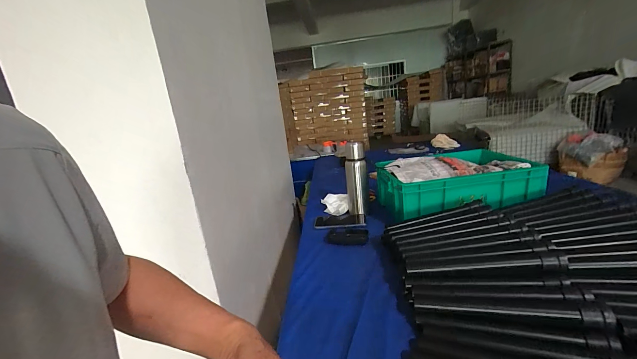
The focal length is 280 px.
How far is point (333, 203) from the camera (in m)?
0.96
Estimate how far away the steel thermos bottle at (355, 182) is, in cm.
91.3
